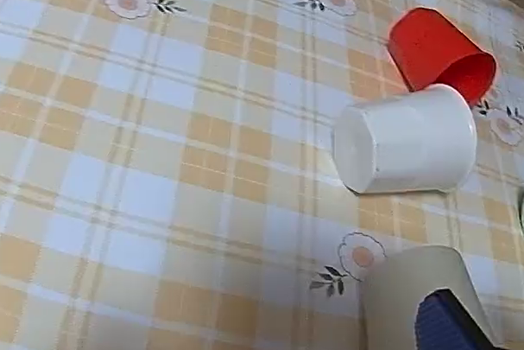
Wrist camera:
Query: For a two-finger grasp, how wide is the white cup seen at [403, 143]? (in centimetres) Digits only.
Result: 5.1
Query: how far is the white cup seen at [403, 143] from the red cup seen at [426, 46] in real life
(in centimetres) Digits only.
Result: 10.6
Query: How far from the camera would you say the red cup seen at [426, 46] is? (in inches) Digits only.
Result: 12.9
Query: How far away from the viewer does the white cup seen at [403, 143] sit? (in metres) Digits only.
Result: 0.259
